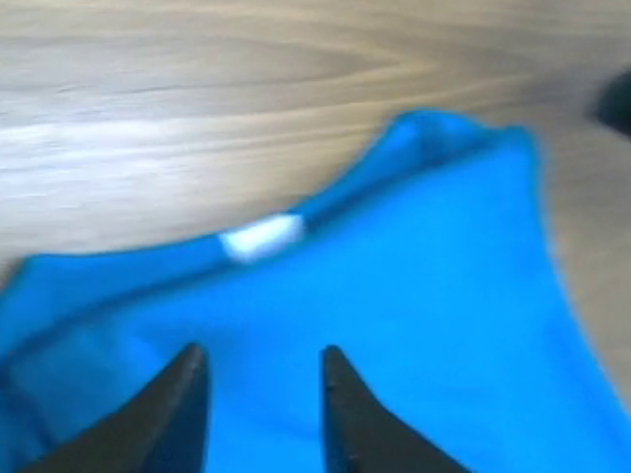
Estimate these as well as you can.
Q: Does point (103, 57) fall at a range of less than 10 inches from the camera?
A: Yes.
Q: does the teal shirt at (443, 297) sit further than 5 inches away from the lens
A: Yes.
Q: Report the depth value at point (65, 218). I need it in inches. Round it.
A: Approx. 7 inches.
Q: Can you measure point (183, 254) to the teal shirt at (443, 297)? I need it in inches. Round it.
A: Approx. 4 inches.
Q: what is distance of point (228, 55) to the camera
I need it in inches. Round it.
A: Approx. 9 inches.
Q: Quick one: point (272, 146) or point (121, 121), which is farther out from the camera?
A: Point (272, 146).
